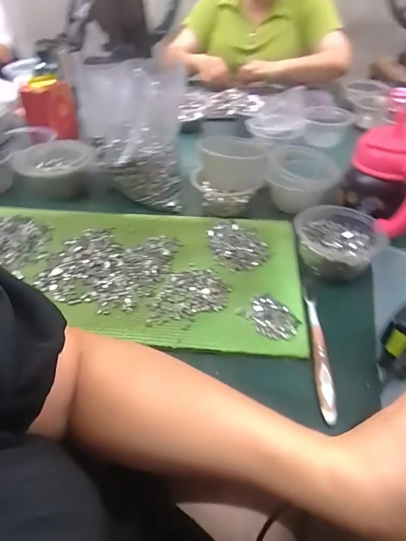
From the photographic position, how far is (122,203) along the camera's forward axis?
651mm

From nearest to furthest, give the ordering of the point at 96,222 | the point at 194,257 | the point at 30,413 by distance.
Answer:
the point at 30,413 → the point at 194,257 → the point at 96,222

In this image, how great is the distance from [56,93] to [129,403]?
0.81 meters

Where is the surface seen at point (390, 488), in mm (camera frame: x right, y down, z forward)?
(104, 121, 196)

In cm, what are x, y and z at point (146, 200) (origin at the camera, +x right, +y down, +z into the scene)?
(-9.8, -12.2, 61.8)

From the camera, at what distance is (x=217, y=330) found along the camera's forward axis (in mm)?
410

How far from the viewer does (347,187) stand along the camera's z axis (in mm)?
550

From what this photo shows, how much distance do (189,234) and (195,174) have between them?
121 millimetres

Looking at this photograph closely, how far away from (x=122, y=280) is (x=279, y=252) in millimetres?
225

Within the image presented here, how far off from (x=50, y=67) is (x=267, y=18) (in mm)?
807

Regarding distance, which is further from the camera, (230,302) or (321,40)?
(321,40)

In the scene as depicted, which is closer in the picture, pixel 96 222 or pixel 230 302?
pixel 230 302

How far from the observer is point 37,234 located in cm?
55.6

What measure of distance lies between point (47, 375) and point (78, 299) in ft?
0.80

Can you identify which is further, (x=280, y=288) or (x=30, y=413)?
(x=280, y=288)

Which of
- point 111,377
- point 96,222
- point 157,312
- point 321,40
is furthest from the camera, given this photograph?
point 321,40

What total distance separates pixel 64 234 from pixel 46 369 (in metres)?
0.41

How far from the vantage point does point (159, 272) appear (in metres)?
0.48

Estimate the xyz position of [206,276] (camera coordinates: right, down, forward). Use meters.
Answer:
(0.005, 0.007, 0.477)

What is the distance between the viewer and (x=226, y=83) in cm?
124.7

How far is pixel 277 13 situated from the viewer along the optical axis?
1262 mm

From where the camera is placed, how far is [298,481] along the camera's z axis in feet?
0.70

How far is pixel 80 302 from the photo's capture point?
0.45m
